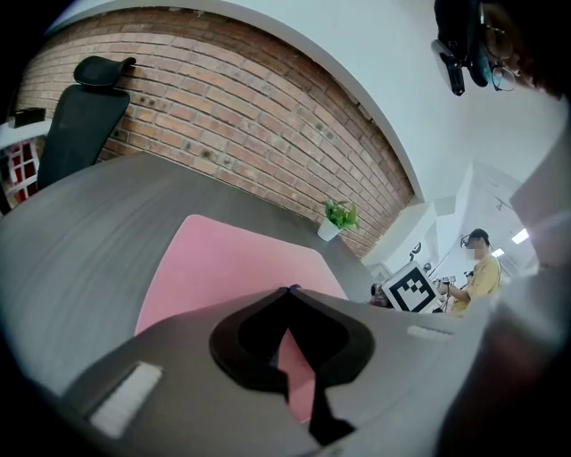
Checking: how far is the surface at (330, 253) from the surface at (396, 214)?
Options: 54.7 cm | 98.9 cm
98.9 cm
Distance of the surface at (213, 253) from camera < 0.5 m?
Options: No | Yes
Yes
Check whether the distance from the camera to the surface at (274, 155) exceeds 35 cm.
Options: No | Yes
Yes
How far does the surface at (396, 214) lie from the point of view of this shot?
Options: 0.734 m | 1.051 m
1.051 m
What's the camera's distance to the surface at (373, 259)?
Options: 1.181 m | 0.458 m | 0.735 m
1.181 m
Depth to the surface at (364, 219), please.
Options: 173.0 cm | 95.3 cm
95.3 cm
